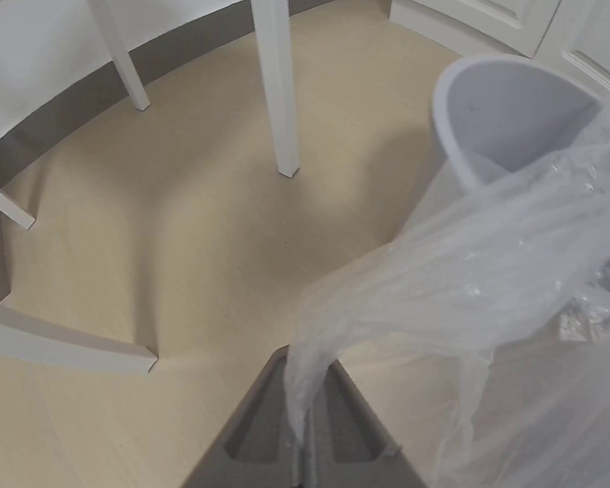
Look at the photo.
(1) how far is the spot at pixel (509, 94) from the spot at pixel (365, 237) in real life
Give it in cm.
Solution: Best guess: 24 centimeters.
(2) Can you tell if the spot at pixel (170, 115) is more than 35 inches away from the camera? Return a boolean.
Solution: False
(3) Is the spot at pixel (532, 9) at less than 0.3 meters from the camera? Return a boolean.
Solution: False
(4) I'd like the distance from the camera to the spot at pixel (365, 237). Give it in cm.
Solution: About 39 centimeters.
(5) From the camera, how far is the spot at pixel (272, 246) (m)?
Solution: The depth is 0.39 meters.
